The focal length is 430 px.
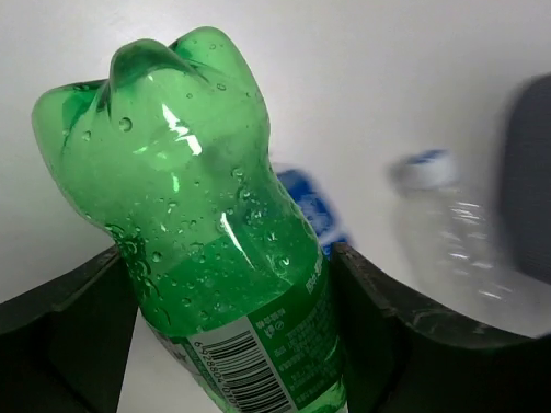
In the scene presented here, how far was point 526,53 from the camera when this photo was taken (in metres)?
0.414

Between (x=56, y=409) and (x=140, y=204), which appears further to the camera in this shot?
(x=140, y=204)

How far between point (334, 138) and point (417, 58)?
104 millimetres

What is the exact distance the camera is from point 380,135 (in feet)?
1.208

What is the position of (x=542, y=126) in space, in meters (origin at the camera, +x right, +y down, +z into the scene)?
(0.211, -0.063, 0.348)

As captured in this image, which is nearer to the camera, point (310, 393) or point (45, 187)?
point (310, 393)

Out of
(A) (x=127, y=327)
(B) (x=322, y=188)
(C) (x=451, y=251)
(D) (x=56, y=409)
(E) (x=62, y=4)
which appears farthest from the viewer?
(C) (x=451, y=251)

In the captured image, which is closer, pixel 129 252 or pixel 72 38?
pixel 129 252

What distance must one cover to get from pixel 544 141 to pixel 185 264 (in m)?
0.340

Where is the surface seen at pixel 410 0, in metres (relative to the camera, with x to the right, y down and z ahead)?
(0.112, -0.172, 0.362)

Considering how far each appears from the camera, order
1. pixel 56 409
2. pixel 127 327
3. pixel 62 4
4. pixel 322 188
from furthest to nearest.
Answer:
pixel 322 188, pixel 62 4, pixel 127 327, pixel 56 409

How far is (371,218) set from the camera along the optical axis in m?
0.376

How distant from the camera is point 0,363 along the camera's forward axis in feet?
0.208

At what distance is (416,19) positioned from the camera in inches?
14.41

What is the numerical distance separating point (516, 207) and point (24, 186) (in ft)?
1.270

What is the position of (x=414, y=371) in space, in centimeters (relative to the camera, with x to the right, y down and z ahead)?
(2.2, 2.6, 6.9)

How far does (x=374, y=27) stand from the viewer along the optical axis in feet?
1.158

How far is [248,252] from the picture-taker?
109mm

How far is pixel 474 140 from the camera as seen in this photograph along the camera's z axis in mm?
405

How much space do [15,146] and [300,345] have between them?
0.247 meters

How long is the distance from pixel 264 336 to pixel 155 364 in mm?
246

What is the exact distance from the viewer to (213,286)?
0.353 ft
